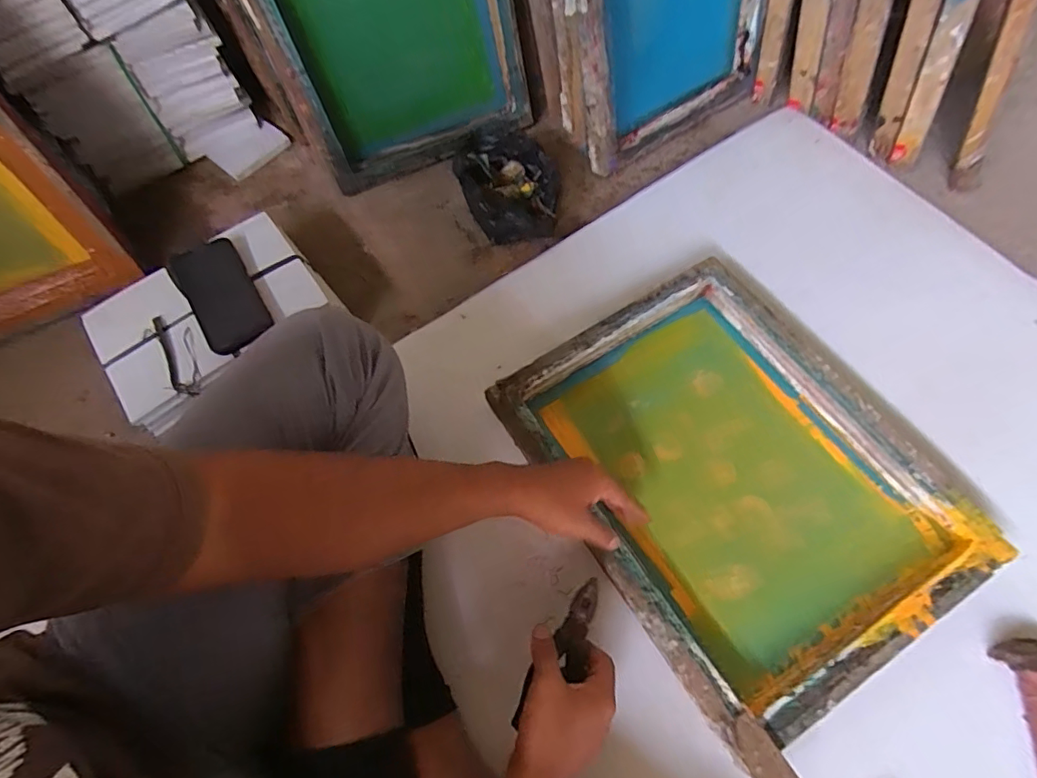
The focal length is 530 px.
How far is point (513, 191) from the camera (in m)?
0.754
